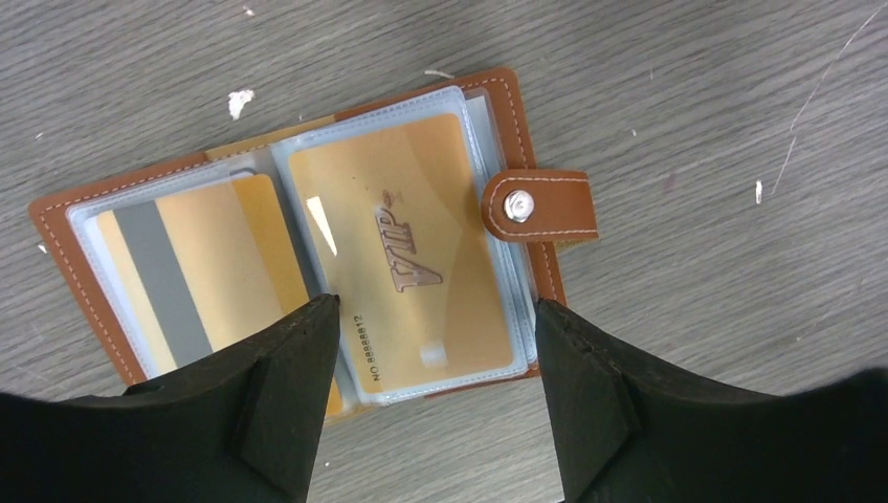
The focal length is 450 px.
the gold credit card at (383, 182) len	8.3 cm
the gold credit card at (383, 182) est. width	5.3 cm
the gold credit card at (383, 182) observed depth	13.8 cm
